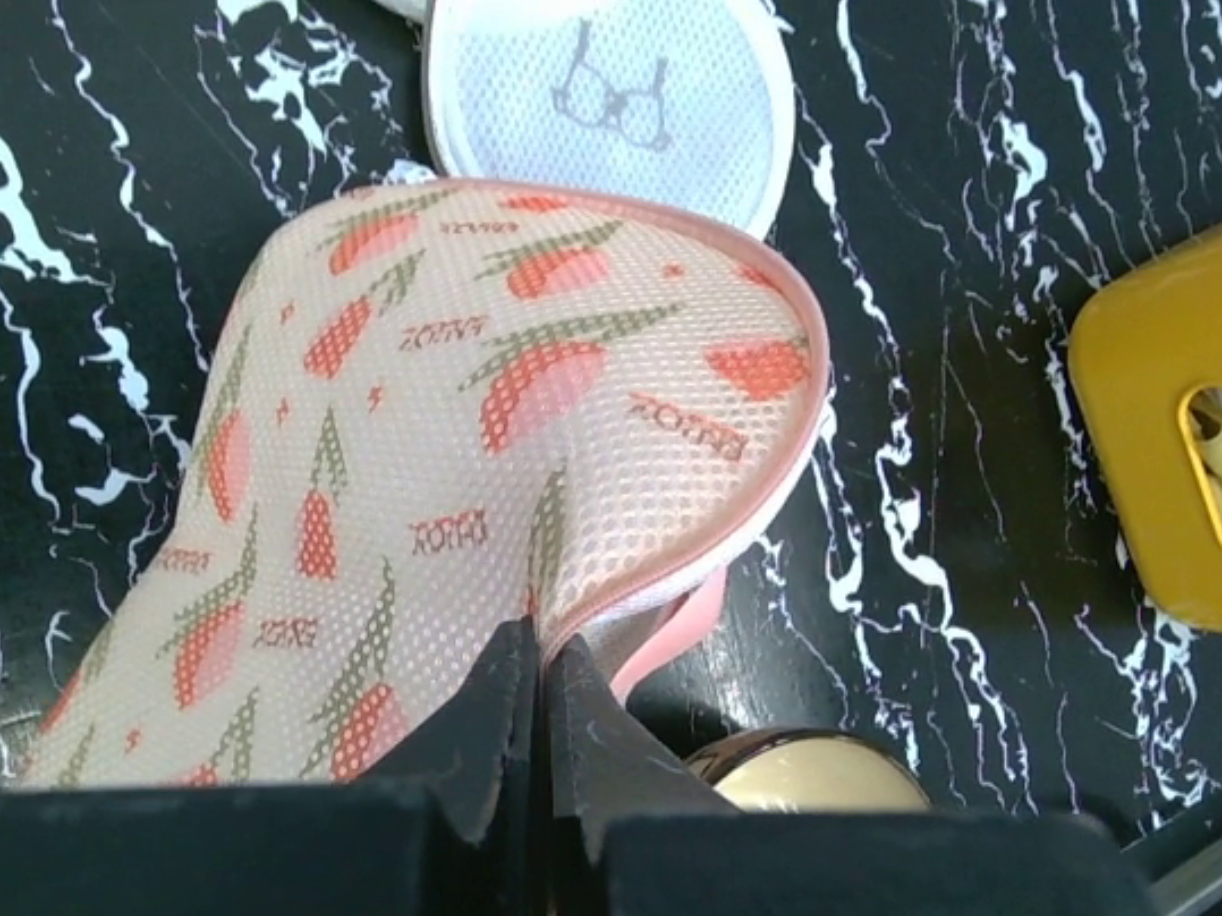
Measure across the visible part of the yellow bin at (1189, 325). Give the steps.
Actual size ≈ 17.5 cm
Edges: (1176, 250), (1176, 615)
Size in the image = 615 - 250 = 365 px
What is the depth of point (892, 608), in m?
0.396
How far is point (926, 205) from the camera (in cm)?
41.5
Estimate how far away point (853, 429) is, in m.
0.394
